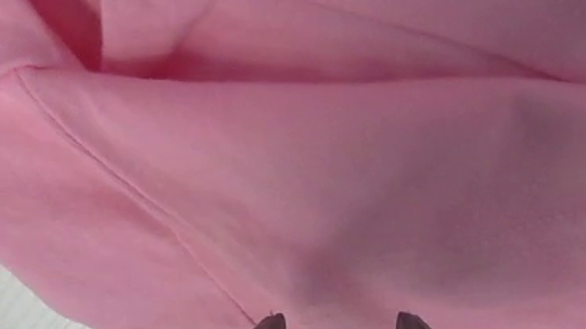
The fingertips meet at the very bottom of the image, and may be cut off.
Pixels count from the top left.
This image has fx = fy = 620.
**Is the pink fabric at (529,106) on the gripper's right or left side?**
Right.

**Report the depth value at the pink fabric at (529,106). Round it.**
5 inches.

